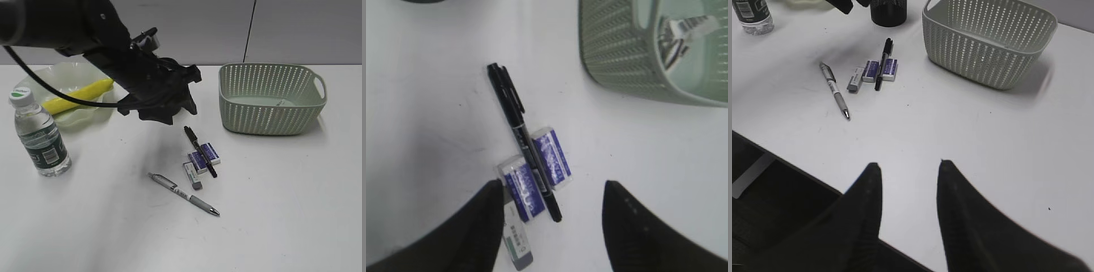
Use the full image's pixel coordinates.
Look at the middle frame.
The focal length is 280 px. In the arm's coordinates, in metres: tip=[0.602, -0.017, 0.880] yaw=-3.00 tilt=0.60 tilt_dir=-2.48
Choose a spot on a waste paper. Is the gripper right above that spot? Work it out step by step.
Waste paper: pixel (680, 31)
Going straight down, the gripper lands at: (476, 159)
Error right in the picture ≈ 0.196 m
Error up in the picture ≈ 0.114 m
Picture right, in the arm's axes = (cos(yaw), sin(yaw)) = (cos(-3.00), sin(-3.00)) = (-0.990, -0.141)
Picture up, in the arm's axes = (-sin(yaw), cos(yaw)) = (0.141, -0.990)
Move = error right × picture right + error up × picture up = 0.196 × (-0.990, -0.141) + 0.114 × (0.141, -0.990) = (-0.178, -0.140) m
Target = tip + move = (0.602, -0.017) + (-0.178, -0.140) = (0.424, -0.157) m
Distance to move = √((-0.178)² + (-0.140)²) = 0.226 m
Lined up (within 0.02 m)? 0.226 ≥ 0.02, so no
